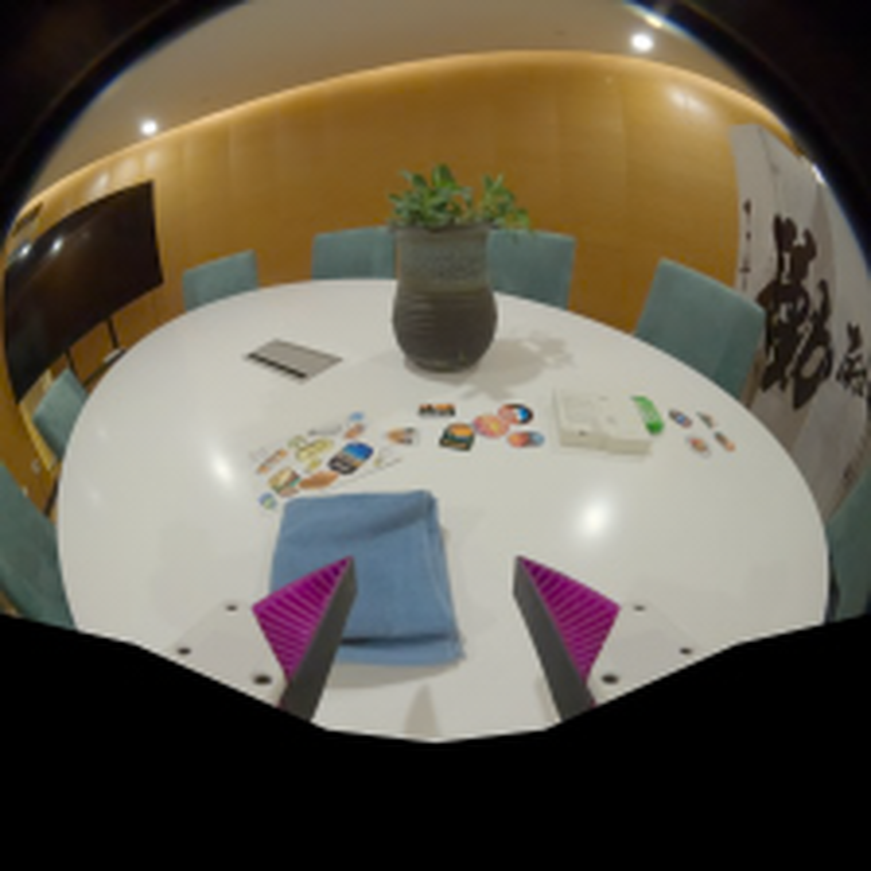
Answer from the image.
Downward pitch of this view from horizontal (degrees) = 39
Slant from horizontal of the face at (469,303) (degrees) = 75
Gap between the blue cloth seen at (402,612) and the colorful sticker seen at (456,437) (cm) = 13.6
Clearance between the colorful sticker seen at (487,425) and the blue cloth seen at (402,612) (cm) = 18.3
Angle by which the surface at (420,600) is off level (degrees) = 6
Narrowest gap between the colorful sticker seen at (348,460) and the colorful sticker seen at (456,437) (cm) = 9.8
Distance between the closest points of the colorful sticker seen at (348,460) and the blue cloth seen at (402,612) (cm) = 9.9
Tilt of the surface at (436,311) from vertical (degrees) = 15
